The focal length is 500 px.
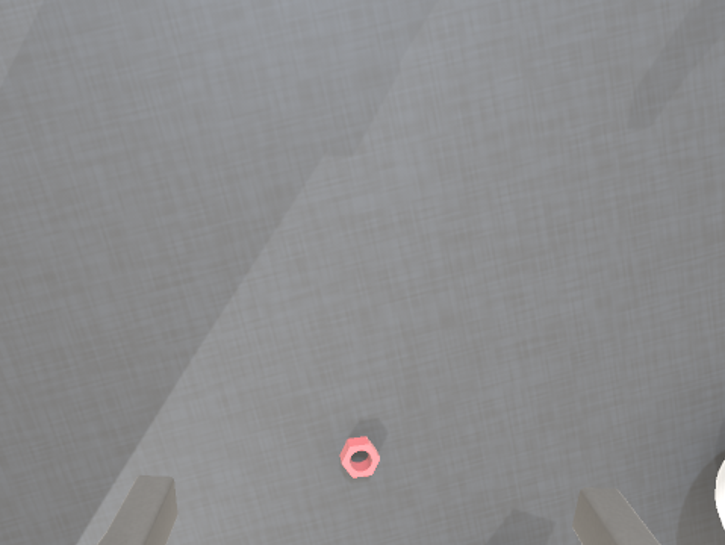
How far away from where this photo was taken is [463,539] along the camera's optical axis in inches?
8.07

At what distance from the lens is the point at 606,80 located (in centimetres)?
18.9

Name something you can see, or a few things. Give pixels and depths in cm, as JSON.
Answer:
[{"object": "nut", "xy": [364, 465], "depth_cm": 19.0}]

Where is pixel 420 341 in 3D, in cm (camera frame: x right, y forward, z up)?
(2.2, 19.1, -2.6)

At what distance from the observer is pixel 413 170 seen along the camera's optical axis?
0.182 m

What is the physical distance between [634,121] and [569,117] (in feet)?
0.082

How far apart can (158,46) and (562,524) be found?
0.789 ft

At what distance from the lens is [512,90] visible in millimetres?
184

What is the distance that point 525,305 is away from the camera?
0.643 feet

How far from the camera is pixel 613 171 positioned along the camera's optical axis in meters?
0.194

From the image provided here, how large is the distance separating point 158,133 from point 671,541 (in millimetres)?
265

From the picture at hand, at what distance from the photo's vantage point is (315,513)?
0.193 m

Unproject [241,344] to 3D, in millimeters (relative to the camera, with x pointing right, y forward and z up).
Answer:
(-45, 180, -27)

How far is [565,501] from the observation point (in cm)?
21.0

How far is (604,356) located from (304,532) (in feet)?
0.453
